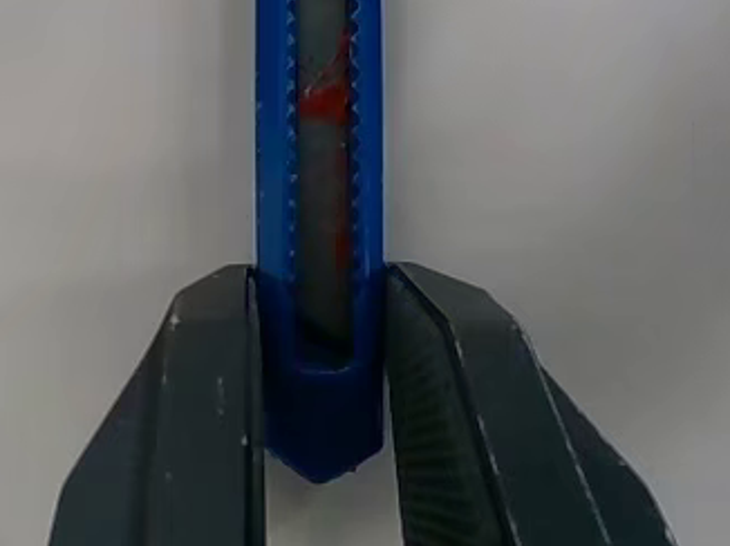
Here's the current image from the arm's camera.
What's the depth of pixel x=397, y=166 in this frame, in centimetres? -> 10.6cm.
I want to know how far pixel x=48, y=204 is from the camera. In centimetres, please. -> 10.2cm.
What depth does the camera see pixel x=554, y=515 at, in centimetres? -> 6.4cm.
